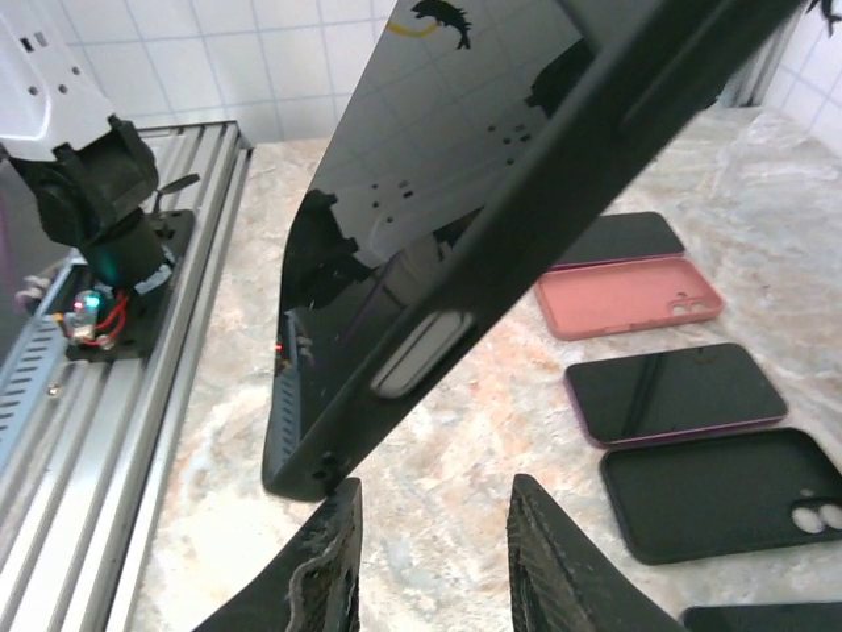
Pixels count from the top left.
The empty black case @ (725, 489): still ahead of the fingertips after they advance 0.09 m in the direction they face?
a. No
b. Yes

b.

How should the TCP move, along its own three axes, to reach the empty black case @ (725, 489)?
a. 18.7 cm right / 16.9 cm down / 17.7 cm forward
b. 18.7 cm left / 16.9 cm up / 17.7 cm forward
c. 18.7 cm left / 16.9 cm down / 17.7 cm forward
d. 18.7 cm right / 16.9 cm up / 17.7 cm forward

a.

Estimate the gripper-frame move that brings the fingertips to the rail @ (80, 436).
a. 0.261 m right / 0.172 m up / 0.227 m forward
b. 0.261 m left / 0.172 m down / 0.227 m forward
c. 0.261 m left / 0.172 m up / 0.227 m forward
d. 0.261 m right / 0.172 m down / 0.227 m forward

b.

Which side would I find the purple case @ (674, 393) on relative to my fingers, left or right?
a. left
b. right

b.

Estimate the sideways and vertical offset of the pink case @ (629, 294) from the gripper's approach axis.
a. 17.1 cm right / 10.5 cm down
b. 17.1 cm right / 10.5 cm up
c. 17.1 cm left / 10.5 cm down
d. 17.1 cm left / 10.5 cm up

a.

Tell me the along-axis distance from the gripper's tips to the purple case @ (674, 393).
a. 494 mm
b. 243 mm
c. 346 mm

b.

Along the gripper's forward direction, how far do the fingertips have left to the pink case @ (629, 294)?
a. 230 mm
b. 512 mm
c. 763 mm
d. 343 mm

d.

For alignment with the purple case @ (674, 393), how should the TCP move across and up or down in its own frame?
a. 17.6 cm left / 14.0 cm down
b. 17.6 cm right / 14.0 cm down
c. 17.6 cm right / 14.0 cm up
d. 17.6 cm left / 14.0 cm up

b.

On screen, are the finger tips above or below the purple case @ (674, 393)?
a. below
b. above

a.

